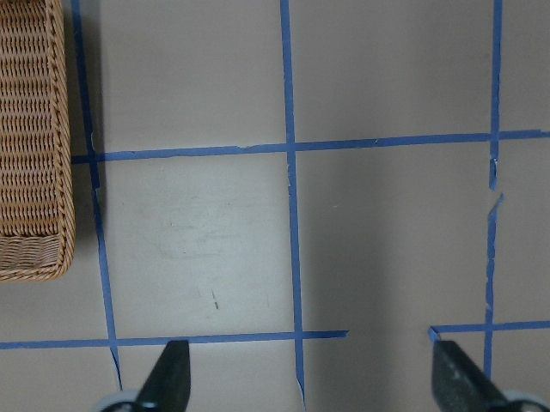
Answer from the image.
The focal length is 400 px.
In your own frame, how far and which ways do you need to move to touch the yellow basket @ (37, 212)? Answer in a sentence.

The hand-frame displacement from the fingertips to the yellow basket is 30.1 centimeters left, 1.8 centimeters up and 32.0 centimeters forward.

